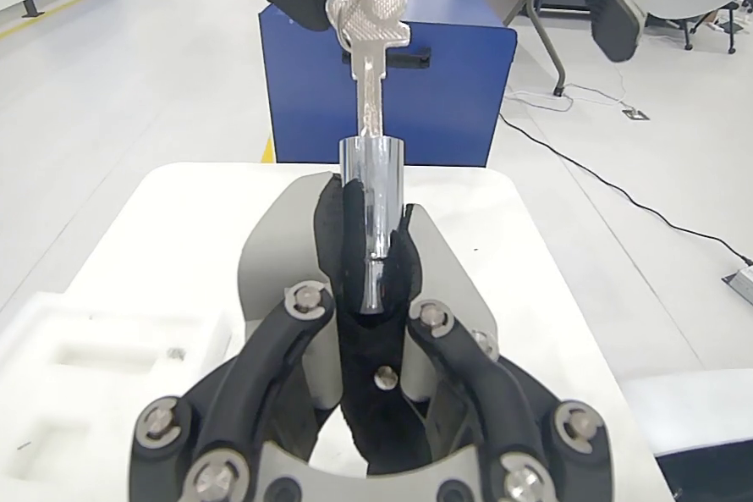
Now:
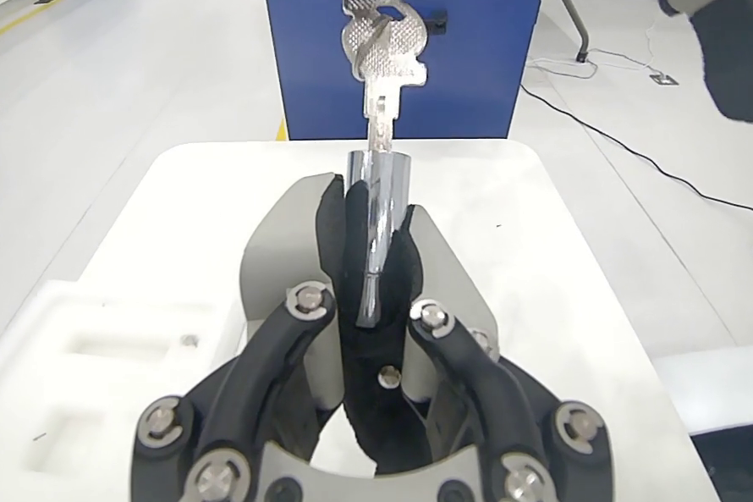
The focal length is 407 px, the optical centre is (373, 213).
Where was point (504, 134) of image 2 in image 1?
[483, 163]
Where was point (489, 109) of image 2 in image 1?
[468, 139]
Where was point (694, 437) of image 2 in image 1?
[659, 458]
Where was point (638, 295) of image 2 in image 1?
[611, 321]
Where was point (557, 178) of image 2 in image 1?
[534, 206]
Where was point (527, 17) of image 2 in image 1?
[504, 54]
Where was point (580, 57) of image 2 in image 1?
[557, 92]
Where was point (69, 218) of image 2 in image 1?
[47, 233]
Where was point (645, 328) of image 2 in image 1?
[617, 353]
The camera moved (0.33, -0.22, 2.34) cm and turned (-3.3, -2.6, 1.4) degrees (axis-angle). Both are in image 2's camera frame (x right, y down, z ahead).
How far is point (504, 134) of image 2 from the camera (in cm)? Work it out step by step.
Match in image 1: (483, 163)
Lens distortion: small
Corrected for the turn = (483, 163) rotated by (3.3, 2.6, -1.4) degrees = (503, 135)
Parallax in x = 503 − 504 = -1 px, too small to triangulate
Estimated depth ≈ 72.0 cm
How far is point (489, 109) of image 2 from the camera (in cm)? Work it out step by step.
Match in image 1: (468, 139)
Lens distortion: small
Corrected for the turn = (468, 139) rotated by (3.3, 2.6, -1.4) degrees = (487, 111)
Parallax in x = 487 − 489 = -2 px, too small to triangulate
Estimated depth ≈ 68.8 cm
